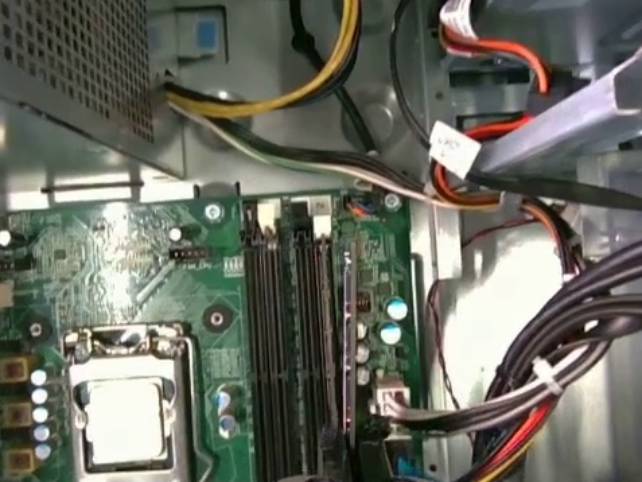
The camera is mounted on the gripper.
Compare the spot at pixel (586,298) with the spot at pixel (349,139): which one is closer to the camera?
the spot at pixel (586,298)

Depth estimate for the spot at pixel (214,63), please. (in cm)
23.1 cm

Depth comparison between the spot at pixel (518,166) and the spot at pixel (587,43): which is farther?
the spot at pixel (587,43)

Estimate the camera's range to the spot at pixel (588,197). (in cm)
15.1 cm

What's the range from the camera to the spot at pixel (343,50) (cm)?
16.7 cm

